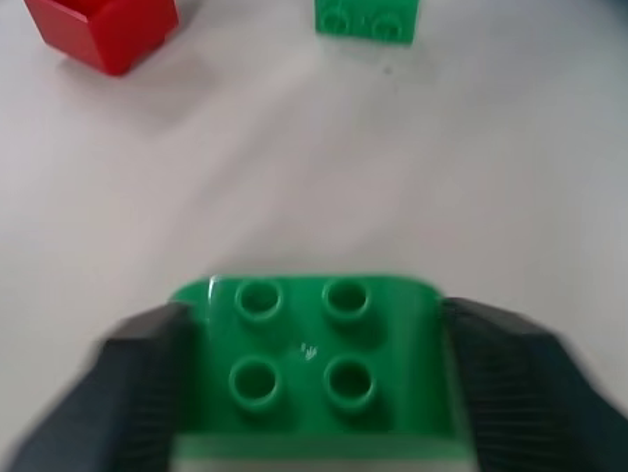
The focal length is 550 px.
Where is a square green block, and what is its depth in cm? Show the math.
Position in the image: (352, 7)
Opposite edges: (315, 3), (416, 15)
Size in the image = √((416 − 315)² + (15 − 3)²) = 102 px
Actual size ≈ 3.1 cm
Distance from the camera = focal length × actual size ÷ size in the image = 550 × 3.1 ÷ 102 = 16.7 cm
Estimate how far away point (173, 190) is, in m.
0.146
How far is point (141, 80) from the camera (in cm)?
16.9
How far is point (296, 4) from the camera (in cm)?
18.6
